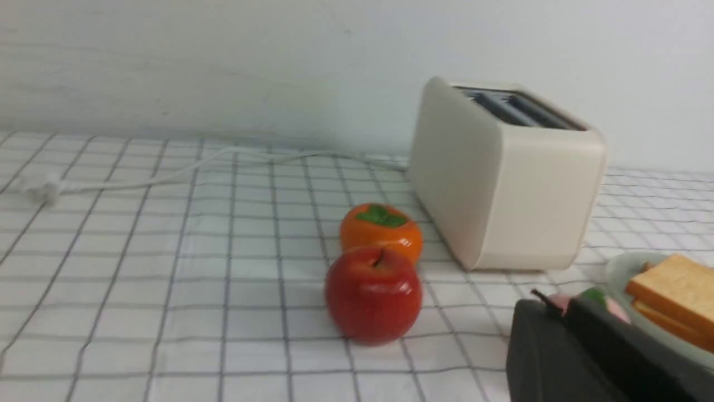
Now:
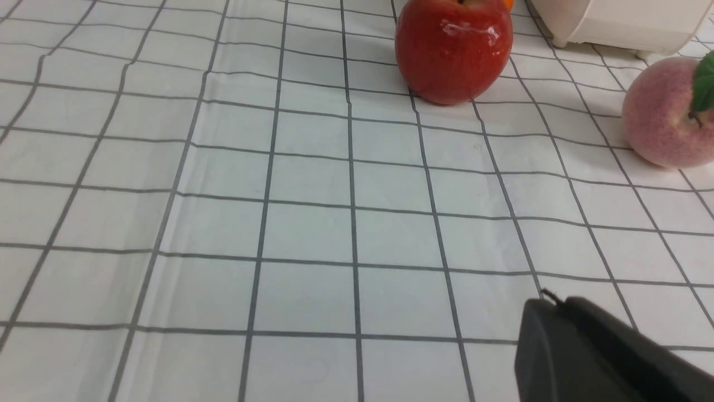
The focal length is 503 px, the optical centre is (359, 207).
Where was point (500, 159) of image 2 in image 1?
[429, 398]
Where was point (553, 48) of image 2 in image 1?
[464, 271]
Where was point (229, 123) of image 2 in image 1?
[177, 397]
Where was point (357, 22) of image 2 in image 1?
[293, 268]
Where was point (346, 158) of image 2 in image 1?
out of view
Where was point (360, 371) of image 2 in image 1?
out of view
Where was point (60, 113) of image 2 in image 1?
out of view
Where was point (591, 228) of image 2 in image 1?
out of view
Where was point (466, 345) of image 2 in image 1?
out of view
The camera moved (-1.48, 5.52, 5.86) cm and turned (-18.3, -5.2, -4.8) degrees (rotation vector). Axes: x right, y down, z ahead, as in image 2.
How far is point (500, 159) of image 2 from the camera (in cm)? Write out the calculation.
In image 1: (429, 398)
Lens distortion: small
Without the rotation = (429, 398) rotated by (18.3, 5.2, 4.8) degrees = (461, 237)
Parallax in y = 237 - 159 = 78 px
Pixels from centre = 237 - 207 = 30 px
Depth = (focal length × move down - pixels from centre × move ahead) / parallax = (503 × 5.52 - 30 × 5.86) / 78 = (2776.56 - 175.8) / 78 = 2600.76 / 78 = 33.3 cm
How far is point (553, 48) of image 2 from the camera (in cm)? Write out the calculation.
In image 1: (464, 271)
Lens distortion: small
Without the rotation = (464, 271) rotated by (18.3, 5.2, 4.8) degrees = (515, 119)
Parallax in y = 119 - 48 = 71 px
Pixels from centre = 119 - 207 = -88 px
Depth = (focal length × move down - pixels from centre × move ahead) / parallax = (503 × 5.52 - (-88) × 5.86) / 71 = (2776.56 - (-515.68)) / 71 = 3292.24 / 71 = 46.4 cm
